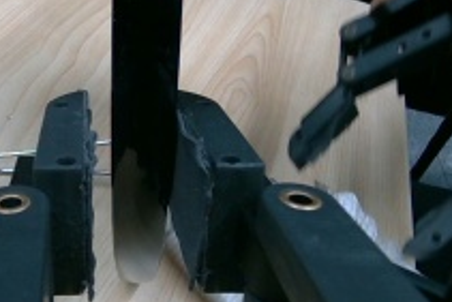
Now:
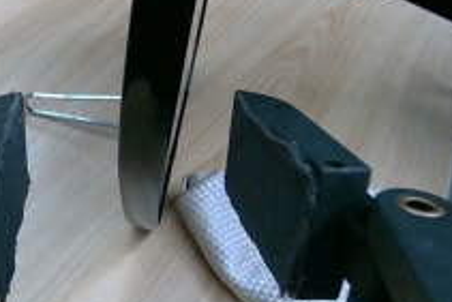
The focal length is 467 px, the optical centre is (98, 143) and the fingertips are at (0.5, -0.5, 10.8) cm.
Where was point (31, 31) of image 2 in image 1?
out of view
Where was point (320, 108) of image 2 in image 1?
[277, 115]
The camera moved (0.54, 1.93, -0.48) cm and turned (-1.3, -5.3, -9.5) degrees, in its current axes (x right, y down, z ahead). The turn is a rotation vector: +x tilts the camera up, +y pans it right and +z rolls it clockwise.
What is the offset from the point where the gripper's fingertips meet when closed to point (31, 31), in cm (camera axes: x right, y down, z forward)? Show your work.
In image 1: out of view, so can't triangulate
Depth by eye: about 30.2 cm
Right of the camera = (x - centre x) * depth / focal length = (31 - 98) * 30.2 / 467 = -4.3 cm
Down from the camera = (y - centre y) * depth / focal length = (31 - 143) * 30.2 / 467 = -7.2 cm
Offset = (right, down, depth) - fingertips = (-4.3, -7.2, 30.2) - (0.5, -0.5, 10.8) = (-4.8, -6.7, 19.4) cm
Is that point where the fingertips would close? no
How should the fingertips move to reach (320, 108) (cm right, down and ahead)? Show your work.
In image 1: (277, 115)
Lens distortion: small
With the camera's turn undone = (277, 115) rotated by (1.3, 5.3, 9.5) degrees = (332, 138)
Shift in y = 138 - 108 = 30 px
Pixels from centre = 138 - 143 = -5 px
Depth = (focal length * move down - pixels from centre * move ahead) / shift = (467 * 1.93 - (-5) * (-0.48)) / 30 = (901.31 - 2.4) / 30 = 898.91 / 30 = 30.0 cm
Right of the camera = (x - centre x) * depth / focal length = (320 - 98) * 30.0 / 467 = 14.3 cm
Down from the camera = (y - centre y) * depth / focal length = (108 - 143) * 30.0 / 467 = -2.2 cm
Offset = (right, down, depth) - fingertips = (14.3, -2.2, 30.0) - (0.5, -0.5, 10.8) = (13.8, -1.7, 19.2) cm
Is that point where the fingertips would close? no
